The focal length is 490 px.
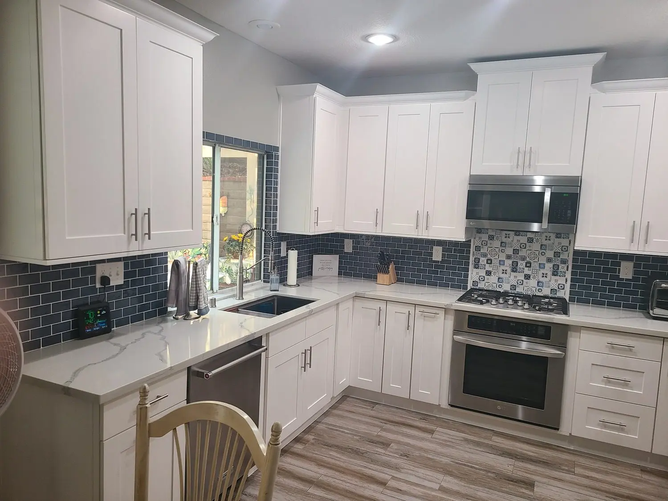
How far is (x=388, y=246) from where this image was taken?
427cm

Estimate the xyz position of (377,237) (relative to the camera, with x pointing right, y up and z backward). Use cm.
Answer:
(38, 11, -430)

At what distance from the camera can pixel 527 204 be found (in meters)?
3.37

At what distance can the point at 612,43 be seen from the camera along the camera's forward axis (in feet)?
9.98

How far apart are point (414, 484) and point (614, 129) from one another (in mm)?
2537

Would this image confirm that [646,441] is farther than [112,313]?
Yes

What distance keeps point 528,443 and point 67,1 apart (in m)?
3.48

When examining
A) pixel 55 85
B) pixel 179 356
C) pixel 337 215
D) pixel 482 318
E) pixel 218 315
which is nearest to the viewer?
pixel 55 85

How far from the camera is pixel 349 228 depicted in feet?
13.3

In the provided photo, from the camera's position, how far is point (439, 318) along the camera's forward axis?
138 inches

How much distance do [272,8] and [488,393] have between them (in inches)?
110

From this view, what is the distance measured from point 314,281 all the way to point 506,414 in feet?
5.75

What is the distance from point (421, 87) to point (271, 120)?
4.33ft

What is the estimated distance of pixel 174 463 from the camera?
2.09 m

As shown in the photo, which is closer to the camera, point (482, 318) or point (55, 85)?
point (55, 85)

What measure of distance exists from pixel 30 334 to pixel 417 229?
2.64 m

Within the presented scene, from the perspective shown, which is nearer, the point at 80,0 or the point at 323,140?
the point at 80,0

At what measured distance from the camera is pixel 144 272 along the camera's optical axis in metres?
2.60

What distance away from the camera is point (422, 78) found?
405 cm

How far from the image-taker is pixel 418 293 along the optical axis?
377 centimetres

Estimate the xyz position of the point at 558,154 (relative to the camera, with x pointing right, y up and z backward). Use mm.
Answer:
(1503, 645, -3293)

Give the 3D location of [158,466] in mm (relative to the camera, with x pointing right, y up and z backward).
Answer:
(-716, -884, -2006)

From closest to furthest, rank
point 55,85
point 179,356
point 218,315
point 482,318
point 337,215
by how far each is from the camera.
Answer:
point 55,85
point 179,356
point 218,315
point 482,318
point 337,215
